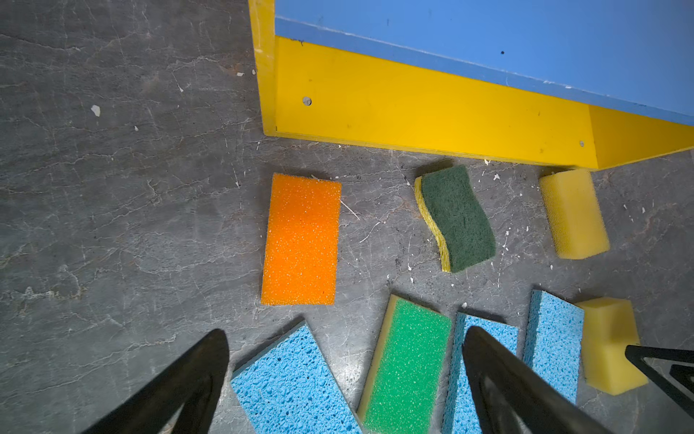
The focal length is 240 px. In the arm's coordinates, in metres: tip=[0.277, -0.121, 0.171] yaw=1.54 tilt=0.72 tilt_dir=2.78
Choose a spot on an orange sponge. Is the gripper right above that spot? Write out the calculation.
Orange sponge: pixel (300, 268)
Where the gripper would land: (305, 296)
Offset right in the picture ≈ -0.007 m
Offset up in the picture ≈ 0.024 m
Picture right, in the arm's axes = (cos(yaw), sin(yaw)) = (cos(1.54), sin(1.54)) = (0.031, 1.000)
Picture up, in the arm's axes = (-sin(yaw), cos(yaw)) = (-1.000, 0.031)
Move = offset right × picture right + offset up × picture up = -0.007 × (0.031, 1.000) + 0.024 × (-1.000, 0.031) = (-0.024, -0.006) m
Goal = tip + move = (0.277, -0.121) + (-0.024, -0.006) = (0.253, -0.127) m
Length of the move = √((-0.024)² + (-0.006)²) = 0.025 m
Lined up (within 0.02 m)? 0.025 ≥ 0.02, so no
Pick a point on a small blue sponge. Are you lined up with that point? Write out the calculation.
Small blue sponge: pixel (466, 415)
Where the gripper would land: (305, 296)
Offset right in the picture ≈ 0.173 m
Offset up in the picture ≈ -0.120 m
Picture right, in the arm's axes = (cos(yaw), sin(yaw)) = (cos(1.54), sin(1.54)) = (0.031, 1.000)
Picture up, in the arm's axes = (-sin(yaw), cos(yaw)) = (-1.000, 0.031)
Move = offset right × picture right + offset up × picture up = 0.173 × (0.031, 1.000) + (-0.120) × (-1.000, 0.031) = (0.125, 0.169) m
Goal = tip + move = (0.277, -0.121) + (0.125, 0.169) = (0.402, 0.048) m
Length of the move = √(0.125² + 0.169²) = 0.210 m
Lined up (within 0.02 m)? 0.210 ≥ 0.02, so no
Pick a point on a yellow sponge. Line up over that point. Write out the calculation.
Yellow sponge: pixel (579, 234)
Where the gripper would land: (305, 296)
Offset right in the picture ≈ 0.361 m
Offset up in the picture ≈ 0.061 m
Picture right, in the arm's axes = (cos(yaw), sin(yaw)) = (cos(1.54), sin(1.54)) = (0.031, 1.000)
Picture up, in the arm's axes = (-sin(yaw), cos(yaw)) = (-1.000, 0.031)
Move = offset right × picture right + offset up × picture up = 0.361 × (0.031, 1.000) + 0.061 × (-1.000, 0.031) = (-0.050, 0.363) m
Goal = tip + move = (0.277, -0.121) + (-0.050, 0.363) = (0.227, 0.242) m
Length of the move = √((-0.050)² + 0.363²) = 0.366 m
Already lined up (within 0.02 m)? 0.366 ≥ 0.02, so no
